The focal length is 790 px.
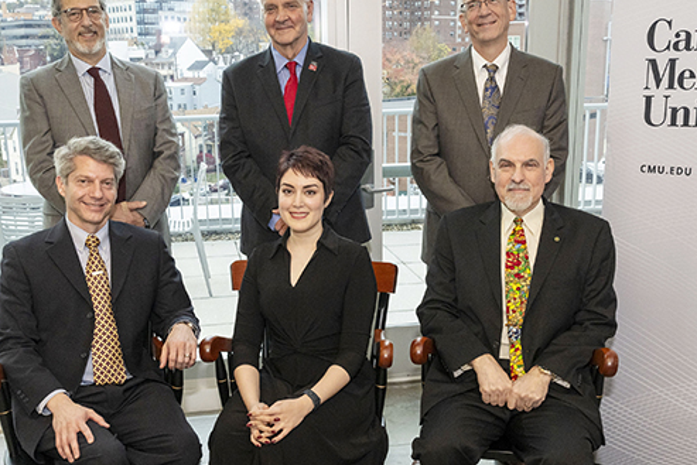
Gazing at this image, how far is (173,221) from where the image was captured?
13.0 feet

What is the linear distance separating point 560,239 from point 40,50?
2.44 meters

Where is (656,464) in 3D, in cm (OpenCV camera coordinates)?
(121, 91, 307)

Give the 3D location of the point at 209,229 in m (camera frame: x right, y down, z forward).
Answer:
(-0.71, -0.01, 4.05)

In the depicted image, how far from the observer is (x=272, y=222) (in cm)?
313

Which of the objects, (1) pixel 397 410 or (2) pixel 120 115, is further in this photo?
(1) pixel 397 410

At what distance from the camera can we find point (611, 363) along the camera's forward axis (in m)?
2.45

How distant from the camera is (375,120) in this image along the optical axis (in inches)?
152

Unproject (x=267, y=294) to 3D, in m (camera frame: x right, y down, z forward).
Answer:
(-0.27, 0.21, 2.62)

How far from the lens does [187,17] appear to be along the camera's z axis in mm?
3745

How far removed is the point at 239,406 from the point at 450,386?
27.6 inches

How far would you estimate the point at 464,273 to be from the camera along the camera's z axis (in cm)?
267

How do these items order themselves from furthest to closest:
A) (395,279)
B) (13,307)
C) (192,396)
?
(192,396) > (395,279) > (13,307)

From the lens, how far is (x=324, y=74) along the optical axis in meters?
3.16

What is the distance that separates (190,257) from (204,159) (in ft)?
1.70

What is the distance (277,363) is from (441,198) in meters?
0.96

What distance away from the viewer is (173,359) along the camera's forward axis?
2541 millimetres

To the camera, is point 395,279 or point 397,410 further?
point 397,410

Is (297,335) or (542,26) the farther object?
(542,26)

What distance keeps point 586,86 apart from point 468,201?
1.35 meters

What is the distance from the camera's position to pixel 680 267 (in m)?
2.90

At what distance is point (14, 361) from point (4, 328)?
129 mm

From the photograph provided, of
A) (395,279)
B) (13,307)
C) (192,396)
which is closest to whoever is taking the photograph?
(13,307)
